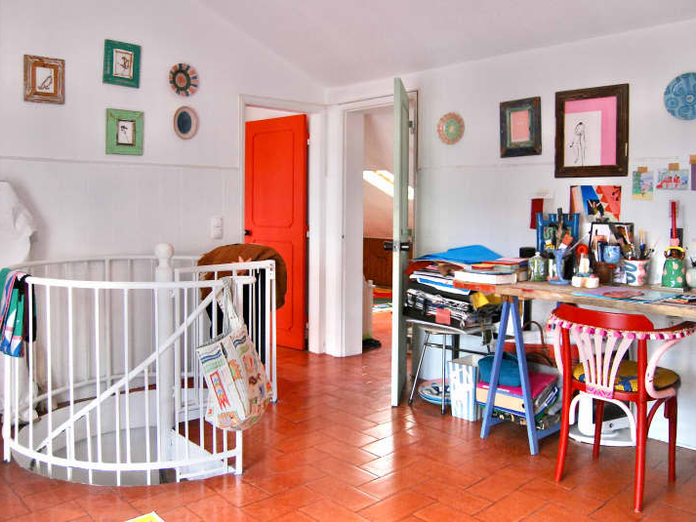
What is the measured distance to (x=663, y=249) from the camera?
11.3ft

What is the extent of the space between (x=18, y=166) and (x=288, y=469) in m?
2.44

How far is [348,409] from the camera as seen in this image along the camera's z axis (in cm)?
400

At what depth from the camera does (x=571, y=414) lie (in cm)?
338

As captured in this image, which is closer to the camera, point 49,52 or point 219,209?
point 49,52

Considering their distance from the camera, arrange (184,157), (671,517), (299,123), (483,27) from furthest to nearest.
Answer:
(299,123) → (184,157) → (483,27) → (671,517)

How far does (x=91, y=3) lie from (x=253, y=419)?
9.69 ft

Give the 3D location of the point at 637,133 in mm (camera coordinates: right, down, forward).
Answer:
(1563, -689, 3521)

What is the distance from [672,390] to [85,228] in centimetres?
346

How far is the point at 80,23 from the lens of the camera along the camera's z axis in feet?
13.5

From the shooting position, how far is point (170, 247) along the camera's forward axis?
10.2ft

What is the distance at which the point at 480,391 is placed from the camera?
145 inches

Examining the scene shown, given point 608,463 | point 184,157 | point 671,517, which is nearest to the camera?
point 671,517

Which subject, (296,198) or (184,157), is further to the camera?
(296,198)

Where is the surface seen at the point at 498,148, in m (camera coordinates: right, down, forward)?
(0.96, -0.71, 4.15)

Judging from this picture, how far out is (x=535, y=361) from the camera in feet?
12.4

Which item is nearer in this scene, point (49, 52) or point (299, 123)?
point (49, 52)

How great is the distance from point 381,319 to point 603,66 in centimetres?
388

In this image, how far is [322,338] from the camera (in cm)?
547

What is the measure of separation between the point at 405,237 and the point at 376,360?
4.78 feet

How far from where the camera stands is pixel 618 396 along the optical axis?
2.80 meters

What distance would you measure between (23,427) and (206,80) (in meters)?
2.62

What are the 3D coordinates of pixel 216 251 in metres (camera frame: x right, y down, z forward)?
(-0.86, -0.06, 4.23)
